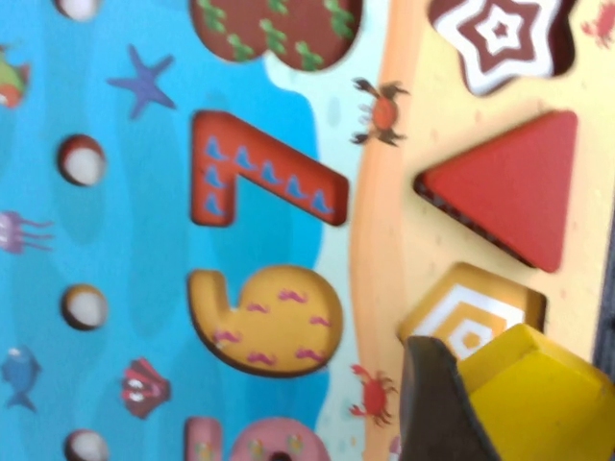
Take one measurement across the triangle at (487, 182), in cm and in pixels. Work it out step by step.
Actual size ≈ 3.3 cm
Edge pixels: (420, 175), (569, 192)
Size in the image = √((569 − 420)² + (192 − 175)²) = 150 px
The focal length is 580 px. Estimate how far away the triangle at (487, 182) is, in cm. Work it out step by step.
Depth = focal length × actual size ÷ size in the image = 580 × 3.3 ÷ 150 = 12.8 cm
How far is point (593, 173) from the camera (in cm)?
13.8
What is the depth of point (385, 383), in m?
0.15
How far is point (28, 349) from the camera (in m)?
0.15
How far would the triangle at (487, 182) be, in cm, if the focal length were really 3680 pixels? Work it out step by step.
Depth = focal length × actual size ÷ size in the image = 3680 × 3.3 ÷ 150 = 81.0 cm
